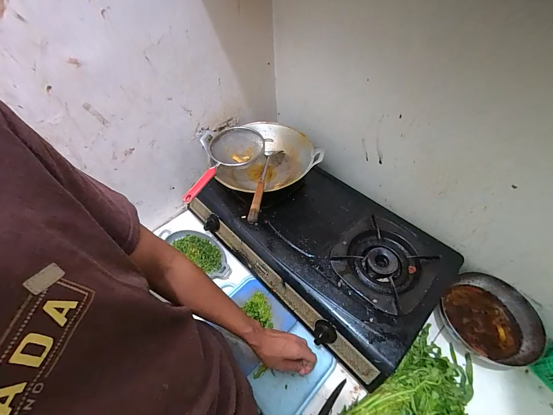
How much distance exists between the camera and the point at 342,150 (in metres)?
0.783

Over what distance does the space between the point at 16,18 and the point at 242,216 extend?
0.561 metres

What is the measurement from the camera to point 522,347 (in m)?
0.575

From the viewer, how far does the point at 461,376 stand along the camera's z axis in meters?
0.572

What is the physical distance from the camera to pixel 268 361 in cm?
53.1

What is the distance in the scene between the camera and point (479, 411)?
21.07 inches

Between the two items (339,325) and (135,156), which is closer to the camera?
(339,325)

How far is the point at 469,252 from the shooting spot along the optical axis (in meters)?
0.631

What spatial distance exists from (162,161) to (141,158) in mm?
59

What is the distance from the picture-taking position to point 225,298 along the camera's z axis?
485mm

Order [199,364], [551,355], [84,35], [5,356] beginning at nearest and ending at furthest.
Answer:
[5,356]
[199,364]
[84,35]
[551,355]

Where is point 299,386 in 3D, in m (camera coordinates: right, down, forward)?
(0.050, 0.401, 0.572)

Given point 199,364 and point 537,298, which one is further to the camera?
point 537,298

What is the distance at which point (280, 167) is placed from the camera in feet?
2.639

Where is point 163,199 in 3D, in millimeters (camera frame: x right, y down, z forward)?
(-358, -25, 809)

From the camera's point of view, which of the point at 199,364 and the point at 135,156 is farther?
the point at 135,156

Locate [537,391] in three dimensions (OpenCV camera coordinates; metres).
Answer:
(0.563, 0.398, 0.554)

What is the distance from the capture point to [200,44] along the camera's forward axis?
2.039ft

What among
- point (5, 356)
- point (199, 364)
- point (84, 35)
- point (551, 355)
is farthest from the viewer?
point (551, 355)

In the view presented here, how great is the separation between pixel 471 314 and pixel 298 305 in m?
0.424

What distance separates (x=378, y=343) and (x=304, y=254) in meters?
0.242

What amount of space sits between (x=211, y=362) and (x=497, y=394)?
633mm

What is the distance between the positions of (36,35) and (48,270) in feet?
1.635
